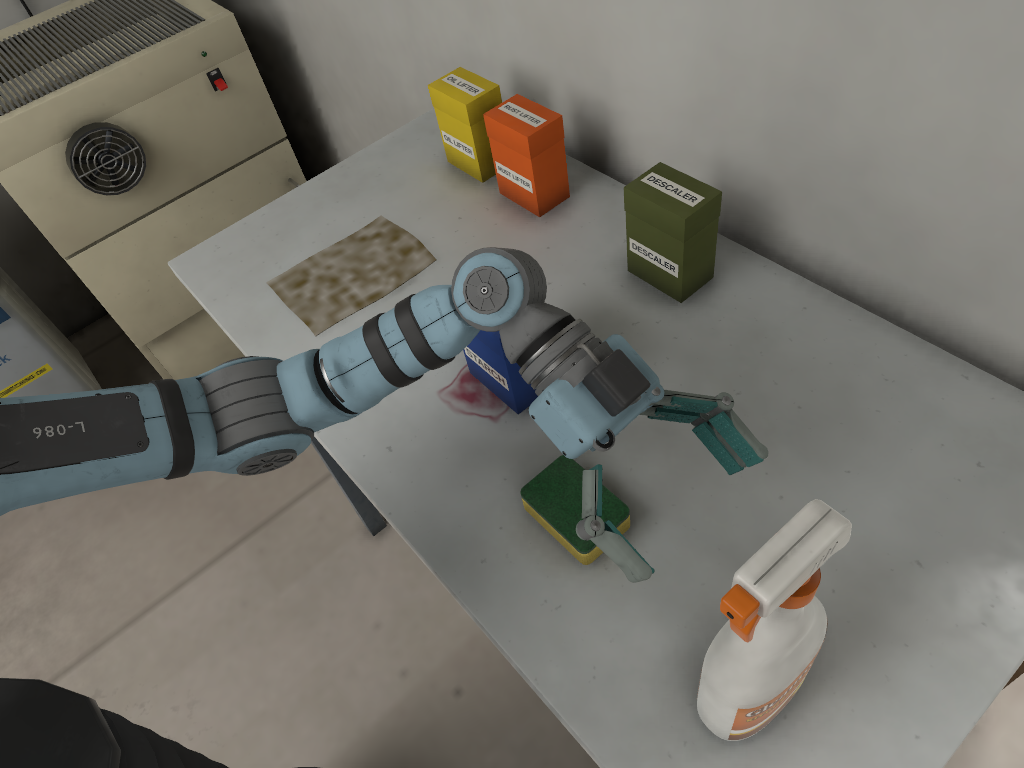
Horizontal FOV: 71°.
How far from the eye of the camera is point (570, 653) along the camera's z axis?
2.099ft

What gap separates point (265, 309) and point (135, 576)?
110.7cm

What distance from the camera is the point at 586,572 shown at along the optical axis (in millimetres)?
685

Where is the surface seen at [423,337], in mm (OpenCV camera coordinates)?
(-68, -36, 558)

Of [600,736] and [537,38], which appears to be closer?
[600,736]

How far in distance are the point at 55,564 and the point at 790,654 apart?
1.892 metres

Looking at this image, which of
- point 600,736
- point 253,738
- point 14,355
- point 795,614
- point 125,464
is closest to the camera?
point 795,614

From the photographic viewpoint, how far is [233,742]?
1.469 meters

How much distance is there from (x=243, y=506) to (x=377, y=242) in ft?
3.466

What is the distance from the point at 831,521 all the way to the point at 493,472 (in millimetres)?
419

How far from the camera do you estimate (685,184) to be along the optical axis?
2.682ft

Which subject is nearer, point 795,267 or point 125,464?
point 125,464

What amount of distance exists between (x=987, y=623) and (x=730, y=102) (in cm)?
59.1

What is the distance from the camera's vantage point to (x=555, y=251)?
0.976m

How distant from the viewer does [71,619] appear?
1.702m

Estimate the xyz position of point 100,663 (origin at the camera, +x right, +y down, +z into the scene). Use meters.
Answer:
(-0.922, 0.627, 1.621)

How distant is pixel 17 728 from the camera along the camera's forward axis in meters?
0.490

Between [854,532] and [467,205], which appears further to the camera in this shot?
[467,205]

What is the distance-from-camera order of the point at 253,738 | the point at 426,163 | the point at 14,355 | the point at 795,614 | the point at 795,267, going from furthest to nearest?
the point at 14,355
the point at 253,738
the point at 426,163
the point at 795,267
the point at 795,614

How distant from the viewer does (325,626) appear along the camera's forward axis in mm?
1595

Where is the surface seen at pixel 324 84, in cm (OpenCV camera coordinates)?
(-45.8, -73.2, 176.7)

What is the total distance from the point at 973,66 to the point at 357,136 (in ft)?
4.801

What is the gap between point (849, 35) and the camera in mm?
678
